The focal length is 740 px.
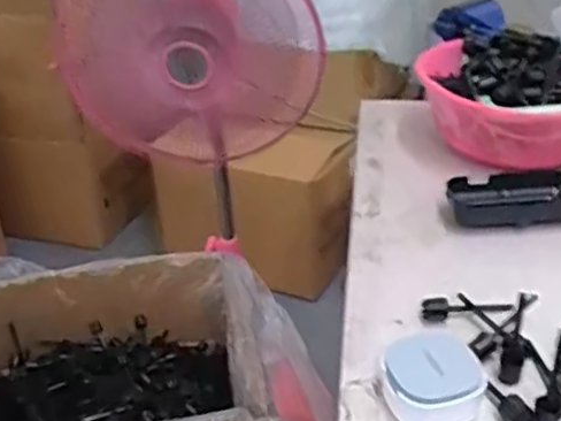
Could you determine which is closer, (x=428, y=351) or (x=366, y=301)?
(x=428, y=351)

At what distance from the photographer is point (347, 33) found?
1610 mm

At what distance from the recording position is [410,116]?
2.447ft

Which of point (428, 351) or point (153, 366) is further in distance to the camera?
point (153, 366)

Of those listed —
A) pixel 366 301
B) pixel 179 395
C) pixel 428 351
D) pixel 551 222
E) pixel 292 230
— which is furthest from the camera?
pixel 292 230

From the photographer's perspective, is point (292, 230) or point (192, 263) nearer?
point (192, 263)

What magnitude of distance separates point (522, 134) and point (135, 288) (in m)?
0.616

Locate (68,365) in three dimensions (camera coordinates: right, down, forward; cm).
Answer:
(-28.1, 20.5, 100.0)

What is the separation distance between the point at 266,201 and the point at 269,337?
1.528ft

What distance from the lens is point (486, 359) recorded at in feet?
1.475

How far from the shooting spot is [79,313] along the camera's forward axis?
1.033 metres

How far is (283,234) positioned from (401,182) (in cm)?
86.4

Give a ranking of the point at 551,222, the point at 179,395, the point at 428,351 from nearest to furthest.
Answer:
the point at 428,351
the point at 551,222
the point at 179,395

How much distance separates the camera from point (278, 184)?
1447 mm

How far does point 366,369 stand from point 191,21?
2.034ft

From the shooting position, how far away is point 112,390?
0.948 metres

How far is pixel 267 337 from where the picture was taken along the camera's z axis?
103.6 centimetres

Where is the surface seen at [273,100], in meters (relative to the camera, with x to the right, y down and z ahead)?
(-0.010, -0.153, 1.030)

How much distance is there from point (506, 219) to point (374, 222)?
4.10 inches

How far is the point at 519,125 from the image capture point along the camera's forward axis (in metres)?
0.595

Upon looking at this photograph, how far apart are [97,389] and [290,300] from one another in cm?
62.9

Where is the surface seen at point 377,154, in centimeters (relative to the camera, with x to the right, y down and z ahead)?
(9.0, -5.2, 68.2)

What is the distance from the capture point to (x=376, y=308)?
493 millimetres
